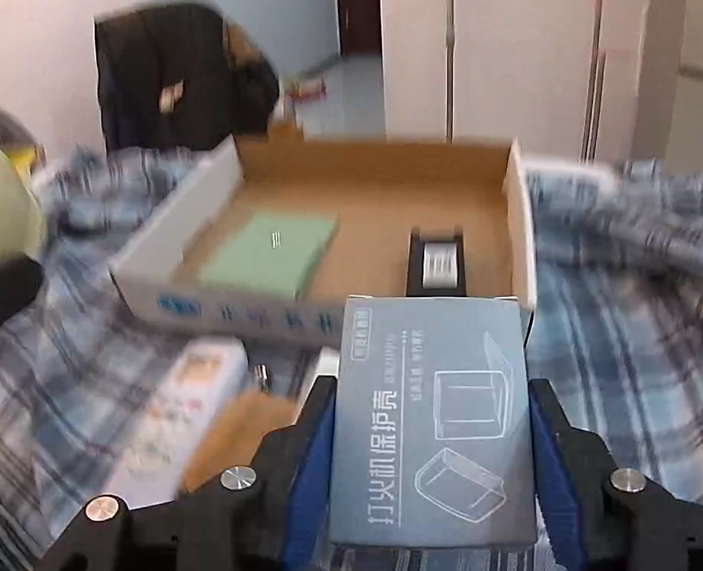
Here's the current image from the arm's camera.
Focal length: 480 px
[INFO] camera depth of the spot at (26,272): 0.129 m.
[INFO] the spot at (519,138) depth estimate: 1.591 m.
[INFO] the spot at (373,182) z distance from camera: 0.382 m.
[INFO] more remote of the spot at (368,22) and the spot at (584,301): The spot at (368,22).
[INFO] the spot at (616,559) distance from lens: 0.057 m.
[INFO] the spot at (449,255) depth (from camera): 0.276 m.
